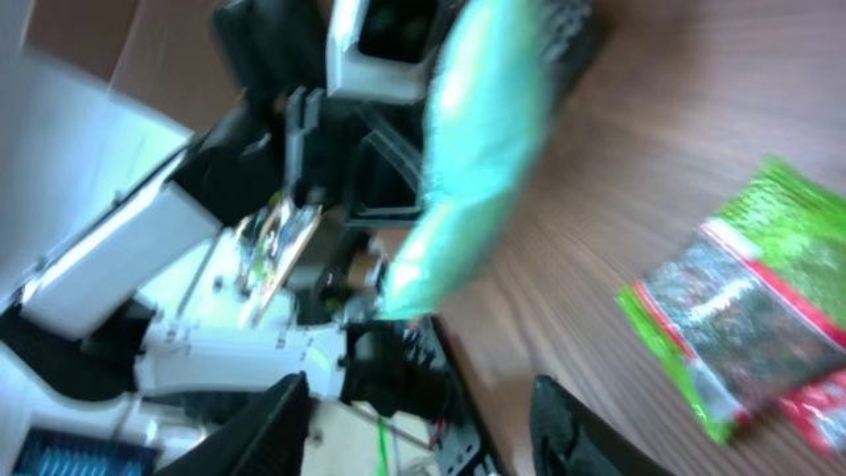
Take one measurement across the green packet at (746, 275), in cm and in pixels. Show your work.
Physical size: about 13.0 cm
Endpoints: (708, 220), (817, 376)
Apparent size = sqrt((817 - 708)^2 + (376 - 220)^2) = 190 px
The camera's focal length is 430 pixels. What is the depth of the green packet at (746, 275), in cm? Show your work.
Distance = focal length * physical size / apparent size = 430 * 13.0 / 190 = 29.4 cm
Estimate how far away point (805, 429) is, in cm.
26.0
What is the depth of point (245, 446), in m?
0.063
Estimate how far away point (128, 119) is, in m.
2.201
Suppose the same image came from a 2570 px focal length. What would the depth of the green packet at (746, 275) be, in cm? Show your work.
Distance = focal length * physical size / apparent size = 2570 * 13.0 / 190 = 175.8 cm
